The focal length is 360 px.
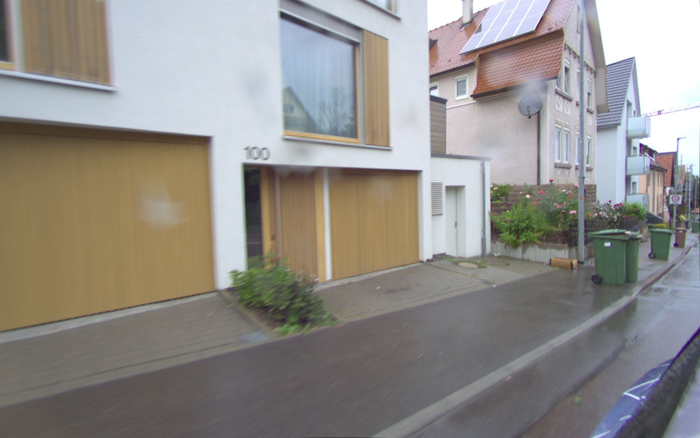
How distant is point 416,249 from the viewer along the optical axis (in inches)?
361

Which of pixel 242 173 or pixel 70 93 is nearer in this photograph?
pixel 70 93

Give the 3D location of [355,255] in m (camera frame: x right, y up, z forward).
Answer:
(0.23, -0.85, 7.91)

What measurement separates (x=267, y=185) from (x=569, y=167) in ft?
50.4

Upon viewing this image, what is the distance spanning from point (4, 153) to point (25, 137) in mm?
264

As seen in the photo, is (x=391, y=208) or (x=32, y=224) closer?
(x=32, y=224)

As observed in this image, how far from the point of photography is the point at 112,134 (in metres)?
4.65

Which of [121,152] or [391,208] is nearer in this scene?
[121,152]

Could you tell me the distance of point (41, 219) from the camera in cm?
424

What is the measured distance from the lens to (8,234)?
405 cm

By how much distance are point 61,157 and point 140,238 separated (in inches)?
50.3

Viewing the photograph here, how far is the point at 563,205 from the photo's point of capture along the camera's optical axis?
11198 mm

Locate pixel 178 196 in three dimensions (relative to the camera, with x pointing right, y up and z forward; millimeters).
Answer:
(-2401, 260, 5216)

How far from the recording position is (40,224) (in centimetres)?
424

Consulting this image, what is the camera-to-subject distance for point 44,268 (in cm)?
426

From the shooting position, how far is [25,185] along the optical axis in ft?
13.6

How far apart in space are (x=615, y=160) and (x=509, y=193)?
51.8ft

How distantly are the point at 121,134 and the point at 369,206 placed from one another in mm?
4907

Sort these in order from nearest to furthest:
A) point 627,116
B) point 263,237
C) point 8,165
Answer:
1. point 8,165
2. point 263,237
3. point 627,116

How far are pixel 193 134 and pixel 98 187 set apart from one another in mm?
1351

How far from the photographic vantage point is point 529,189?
13085 millimetres

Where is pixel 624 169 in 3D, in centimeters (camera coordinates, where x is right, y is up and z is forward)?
(1968, 310, 2548)

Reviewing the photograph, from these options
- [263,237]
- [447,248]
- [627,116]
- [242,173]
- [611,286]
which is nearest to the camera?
[242,173]
